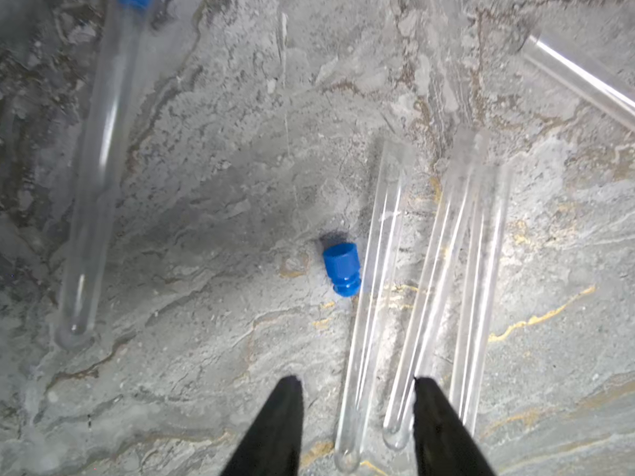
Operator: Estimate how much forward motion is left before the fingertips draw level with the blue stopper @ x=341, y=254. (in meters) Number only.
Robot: 0.071
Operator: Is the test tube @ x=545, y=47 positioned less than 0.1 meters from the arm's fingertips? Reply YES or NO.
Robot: NO
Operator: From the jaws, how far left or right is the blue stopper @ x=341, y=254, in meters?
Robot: left: 0.009
